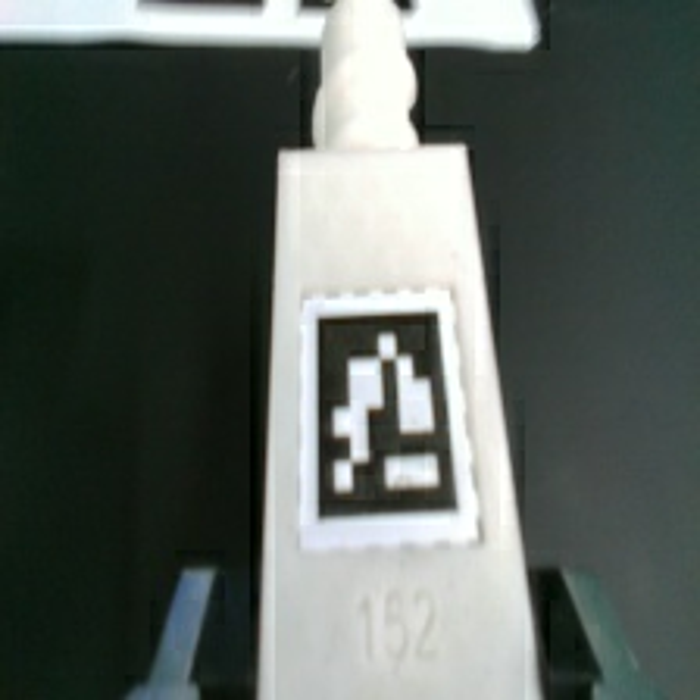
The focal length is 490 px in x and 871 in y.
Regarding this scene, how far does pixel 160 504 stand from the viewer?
0.130 meters

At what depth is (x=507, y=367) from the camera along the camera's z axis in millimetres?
152

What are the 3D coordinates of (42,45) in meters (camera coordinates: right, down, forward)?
(-0.115, -0.062, 0.182)

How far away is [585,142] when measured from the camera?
0.619 ft

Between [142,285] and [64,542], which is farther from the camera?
[142,285]

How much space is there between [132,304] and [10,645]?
5.9 cm

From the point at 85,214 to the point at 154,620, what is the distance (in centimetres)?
8.1

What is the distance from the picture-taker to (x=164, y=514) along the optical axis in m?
0.129

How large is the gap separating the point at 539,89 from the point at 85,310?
0.169m

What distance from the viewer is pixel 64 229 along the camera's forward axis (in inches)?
6.12

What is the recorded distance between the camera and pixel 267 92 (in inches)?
7.27

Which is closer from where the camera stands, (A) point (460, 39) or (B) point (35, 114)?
(B) point (35, 114)

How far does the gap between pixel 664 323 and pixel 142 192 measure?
0.173 metres

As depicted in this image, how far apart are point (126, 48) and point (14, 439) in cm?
9.4

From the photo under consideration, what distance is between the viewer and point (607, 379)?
153 millimetres

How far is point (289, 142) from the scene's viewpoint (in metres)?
0.177

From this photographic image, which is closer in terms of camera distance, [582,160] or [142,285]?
[142,285]

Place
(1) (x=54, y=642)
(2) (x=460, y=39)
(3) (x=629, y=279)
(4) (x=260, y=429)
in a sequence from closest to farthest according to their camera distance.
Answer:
(1) (x=54, y=642), (4) (x=260, y=429), (3) (x=629, y=279), (2) (x=460, y=39)

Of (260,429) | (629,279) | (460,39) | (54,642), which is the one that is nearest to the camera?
(54,642)

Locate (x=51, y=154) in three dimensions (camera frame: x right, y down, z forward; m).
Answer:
(-0.101, -0.036, 0.165)

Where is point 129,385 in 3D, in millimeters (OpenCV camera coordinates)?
(-64, 7, 140)

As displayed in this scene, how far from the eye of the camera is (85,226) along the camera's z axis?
15.7cm

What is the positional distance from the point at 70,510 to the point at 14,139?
8.5 centimetres
